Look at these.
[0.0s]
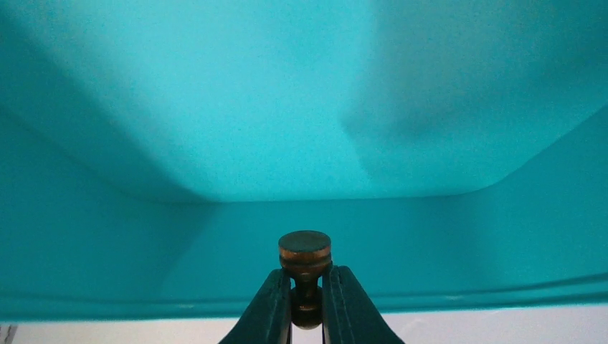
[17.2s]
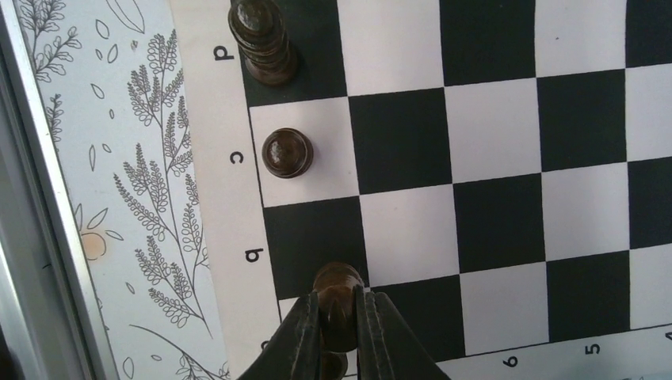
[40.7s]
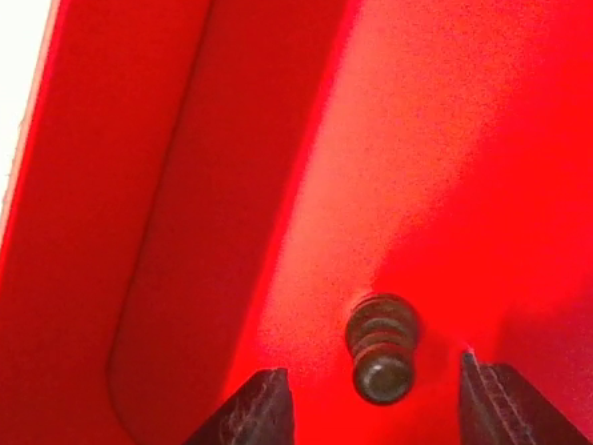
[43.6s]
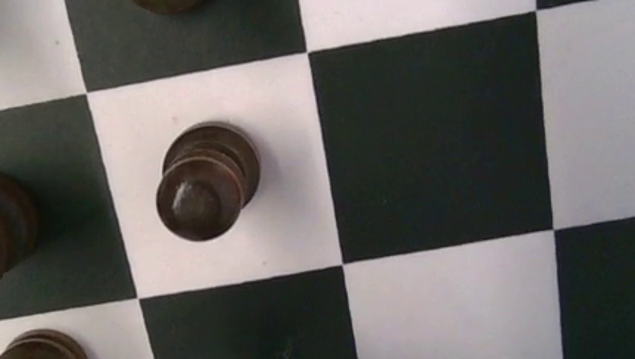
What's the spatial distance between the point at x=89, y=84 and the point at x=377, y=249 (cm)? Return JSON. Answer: {"estimate_cm": 5.7}
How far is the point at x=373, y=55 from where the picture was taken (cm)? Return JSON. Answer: {"estimate_cm": 10.5}
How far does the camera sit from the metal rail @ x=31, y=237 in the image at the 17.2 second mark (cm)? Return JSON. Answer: {"estimate_cm": 12.7}
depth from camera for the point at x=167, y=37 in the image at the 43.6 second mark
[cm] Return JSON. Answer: {"estimate_cm": 10.1}
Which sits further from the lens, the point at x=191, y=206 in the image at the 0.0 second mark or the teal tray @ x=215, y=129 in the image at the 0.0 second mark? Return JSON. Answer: {"estimate": "point at x=191, y=206 in the image at the 0.0 second mark"}
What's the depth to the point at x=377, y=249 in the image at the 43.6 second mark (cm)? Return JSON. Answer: {"estimate_cm": 11.2}
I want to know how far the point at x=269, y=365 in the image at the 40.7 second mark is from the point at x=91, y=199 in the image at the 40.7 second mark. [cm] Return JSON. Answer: {"estimate_cm": 5.8}
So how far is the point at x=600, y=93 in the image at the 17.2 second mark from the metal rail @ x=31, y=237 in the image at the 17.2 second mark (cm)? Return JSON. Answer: {"estimate_cm": 22.7}
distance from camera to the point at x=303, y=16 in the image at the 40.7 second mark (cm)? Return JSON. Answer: {"estimate_cm": 11.2}
